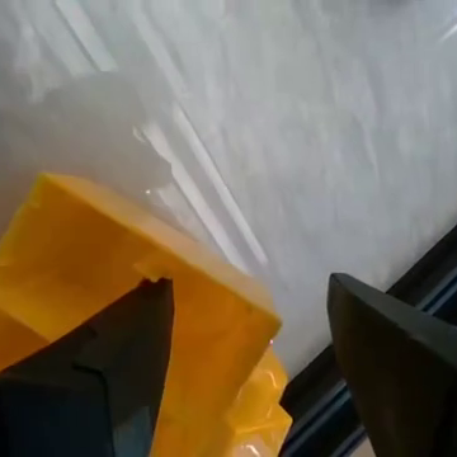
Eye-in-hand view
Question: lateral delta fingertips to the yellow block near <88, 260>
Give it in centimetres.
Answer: 4.0 to the left

